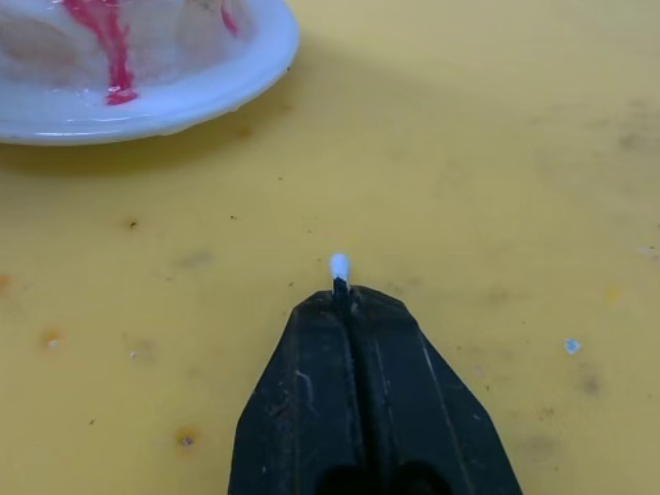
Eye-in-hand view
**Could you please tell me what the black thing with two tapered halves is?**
It is a gripper with two jaws.

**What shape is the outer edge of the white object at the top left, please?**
Curved and rounded

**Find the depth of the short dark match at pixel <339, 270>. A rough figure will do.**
4 inches

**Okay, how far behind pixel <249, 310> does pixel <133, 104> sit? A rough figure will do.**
1 inch

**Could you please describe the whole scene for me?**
A black two-jawed gripper reaches in from the bottom over a stained, speckled yellow surface, with a small dark item with a pale tip between the ends of its jaws. At the top left is part of a white dish with pale contents and red streaks.

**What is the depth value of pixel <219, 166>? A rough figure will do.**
5 inches

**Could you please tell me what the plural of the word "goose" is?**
The plural of "goose" is "geese".

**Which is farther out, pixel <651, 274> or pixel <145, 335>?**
pixel <651, 274>

